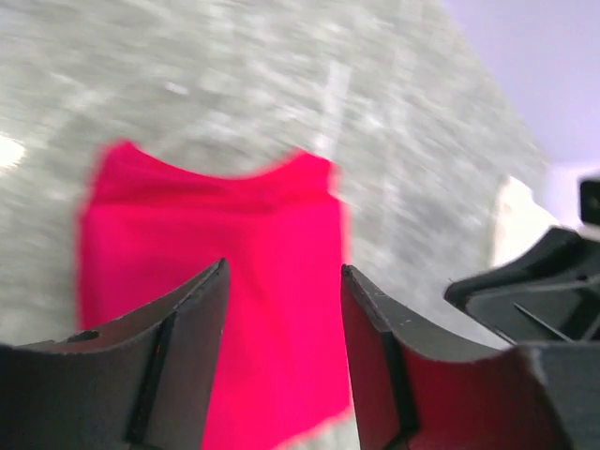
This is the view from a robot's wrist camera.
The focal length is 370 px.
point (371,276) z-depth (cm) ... 40.6
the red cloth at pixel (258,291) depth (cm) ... 27.8
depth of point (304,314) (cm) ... 31.2
